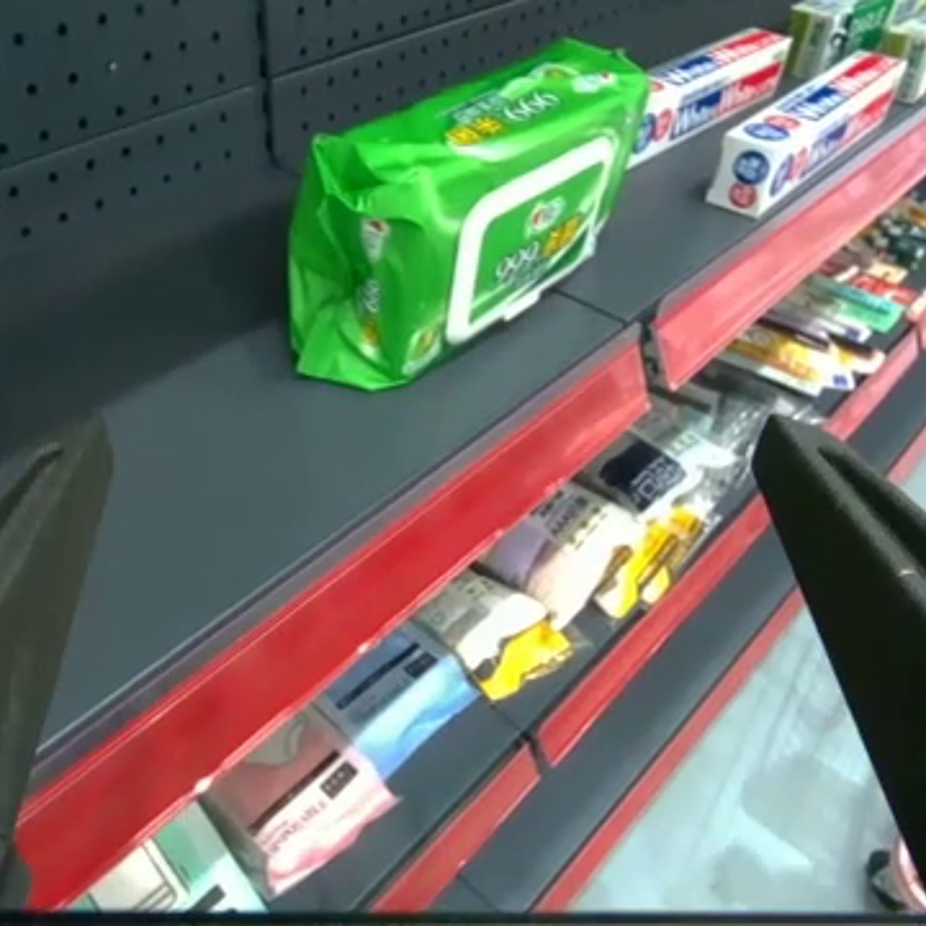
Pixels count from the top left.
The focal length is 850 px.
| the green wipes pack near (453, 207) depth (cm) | 35 |
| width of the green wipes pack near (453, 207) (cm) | 11 |
